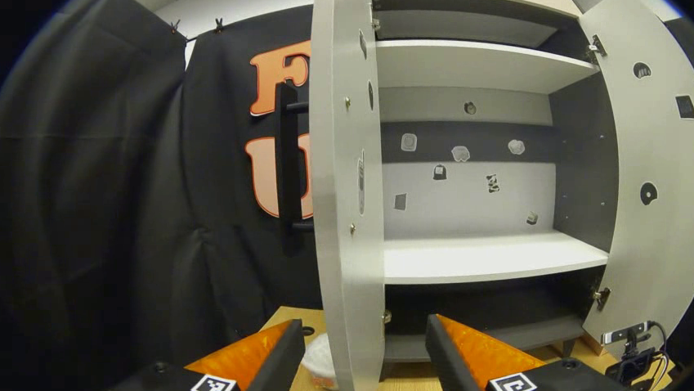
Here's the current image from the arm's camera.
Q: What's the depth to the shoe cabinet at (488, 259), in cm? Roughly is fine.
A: 46
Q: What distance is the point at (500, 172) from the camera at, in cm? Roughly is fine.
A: 62
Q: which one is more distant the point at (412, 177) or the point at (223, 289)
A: point at (223, 289)
